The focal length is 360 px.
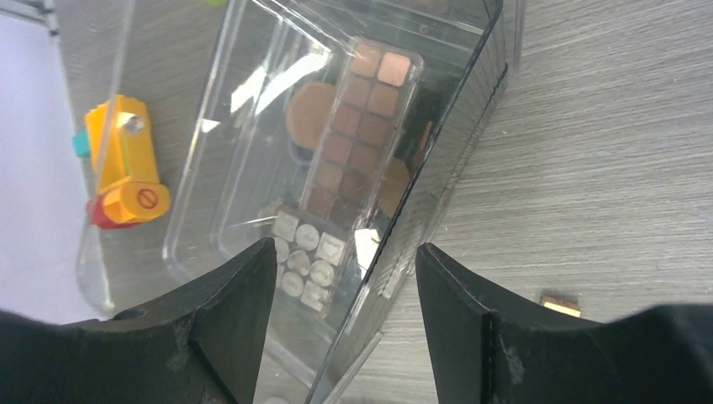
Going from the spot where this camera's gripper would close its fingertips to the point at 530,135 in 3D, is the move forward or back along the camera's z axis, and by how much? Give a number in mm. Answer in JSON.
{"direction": "forward", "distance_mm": 120}

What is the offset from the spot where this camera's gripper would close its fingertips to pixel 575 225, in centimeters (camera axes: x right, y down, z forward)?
(16.7, -0.4, 11.6)

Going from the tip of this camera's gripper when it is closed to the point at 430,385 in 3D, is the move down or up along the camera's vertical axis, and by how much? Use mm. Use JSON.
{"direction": "down", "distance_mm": 143}

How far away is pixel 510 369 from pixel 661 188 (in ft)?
0.848

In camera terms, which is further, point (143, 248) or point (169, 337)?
point (143, 248)

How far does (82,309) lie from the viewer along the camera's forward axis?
542mm

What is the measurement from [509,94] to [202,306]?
267mm

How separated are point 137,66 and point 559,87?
0.439 meters

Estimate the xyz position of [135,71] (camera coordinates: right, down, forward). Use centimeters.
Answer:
(-25.4, -15.8, 42.3)

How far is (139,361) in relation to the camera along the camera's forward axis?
0.054m

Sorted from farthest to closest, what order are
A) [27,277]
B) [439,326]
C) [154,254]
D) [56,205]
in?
1. [56,205]
2. [27,277]
3. [154,254]
4. [439,326]

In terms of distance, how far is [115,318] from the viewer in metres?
0.074

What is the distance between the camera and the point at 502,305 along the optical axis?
0.266ft

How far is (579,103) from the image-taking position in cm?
25.5

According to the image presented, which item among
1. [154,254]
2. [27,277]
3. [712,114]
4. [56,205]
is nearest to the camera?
[712,114]

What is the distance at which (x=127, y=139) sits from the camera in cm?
39.5

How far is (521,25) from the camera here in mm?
262

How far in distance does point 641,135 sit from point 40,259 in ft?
2.262

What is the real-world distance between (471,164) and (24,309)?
59.0 centimetres

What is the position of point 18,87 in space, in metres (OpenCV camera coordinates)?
(-0.453, -0.161, 0.490)

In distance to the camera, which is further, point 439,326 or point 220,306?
point 439,326

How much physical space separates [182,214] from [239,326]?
14.12 inches

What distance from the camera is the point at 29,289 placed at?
0.485 meters

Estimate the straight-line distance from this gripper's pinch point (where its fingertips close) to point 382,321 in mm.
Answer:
208

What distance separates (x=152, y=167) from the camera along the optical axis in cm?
41.4

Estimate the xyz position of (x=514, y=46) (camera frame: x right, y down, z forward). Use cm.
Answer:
(11.9, -11.8, 26.6)

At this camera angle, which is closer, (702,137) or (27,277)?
(702,137)
